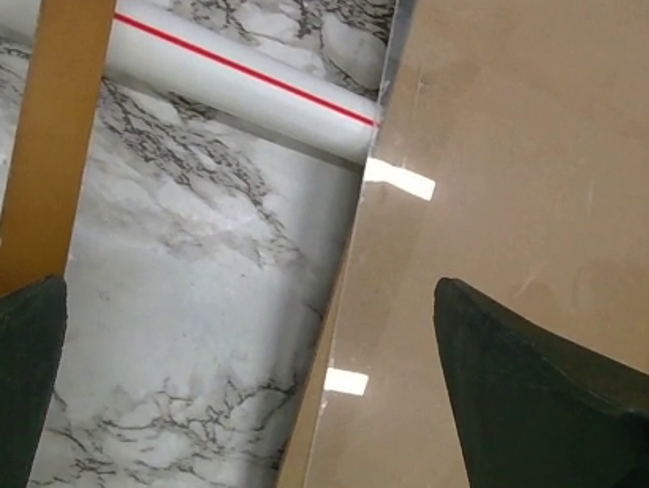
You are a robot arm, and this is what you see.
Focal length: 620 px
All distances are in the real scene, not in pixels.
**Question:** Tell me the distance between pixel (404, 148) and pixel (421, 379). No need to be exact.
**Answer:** approx. 9 cm

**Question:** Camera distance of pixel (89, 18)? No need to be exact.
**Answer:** approx. 17 cm

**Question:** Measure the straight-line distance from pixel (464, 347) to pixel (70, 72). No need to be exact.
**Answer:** approx. 13 cm

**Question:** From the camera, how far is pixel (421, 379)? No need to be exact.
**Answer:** approx. 26 cm

